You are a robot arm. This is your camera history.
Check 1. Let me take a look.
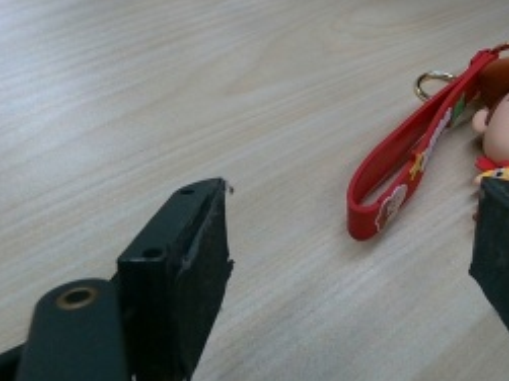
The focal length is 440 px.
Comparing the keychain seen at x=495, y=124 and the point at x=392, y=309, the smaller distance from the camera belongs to the point at x=392, y=309.
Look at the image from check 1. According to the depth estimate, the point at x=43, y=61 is 21.3 centimetres from the camera.
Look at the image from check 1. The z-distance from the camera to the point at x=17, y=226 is 15.3 centimetres.
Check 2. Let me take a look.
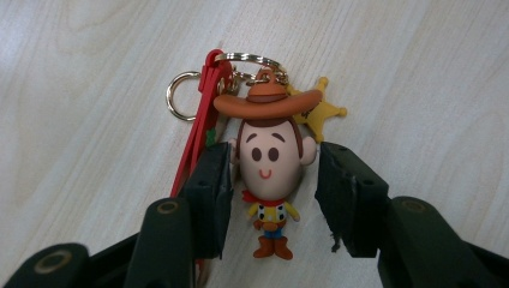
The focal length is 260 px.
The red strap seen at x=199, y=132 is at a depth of 8.9 centimetres.
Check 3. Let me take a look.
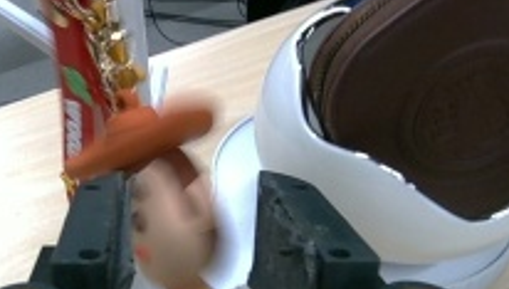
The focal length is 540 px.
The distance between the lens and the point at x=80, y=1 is 13.7 centimetres.
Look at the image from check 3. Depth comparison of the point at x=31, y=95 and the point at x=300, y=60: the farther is the point at x=31, y=95.
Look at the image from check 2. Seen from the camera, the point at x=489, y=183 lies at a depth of 11.4 centimetres.
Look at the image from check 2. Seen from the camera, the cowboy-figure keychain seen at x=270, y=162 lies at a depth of 8.2 centimetres.
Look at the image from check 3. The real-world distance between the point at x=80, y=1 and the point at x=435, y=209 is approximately 15.4 centimetres.
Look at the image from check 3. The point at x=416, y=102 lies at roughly 22.3 centimetres from the camera.
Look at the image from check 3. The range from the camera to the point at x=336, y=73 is 21.4 centimetres.
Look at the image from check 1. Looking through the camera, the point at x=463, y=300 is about 12.8 centimetres away.
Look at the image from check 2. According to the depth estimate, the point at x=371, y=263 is 11.5 centimetres from the camera.
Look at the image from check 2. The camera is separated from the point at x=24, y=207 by 12.2 centimetres.
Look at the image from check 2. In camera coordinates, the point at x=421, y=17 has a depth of 11.9 centimetres.
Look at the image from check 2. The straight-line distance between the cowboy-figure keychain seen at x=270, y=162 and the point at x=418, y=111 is 8.1 centimetres.
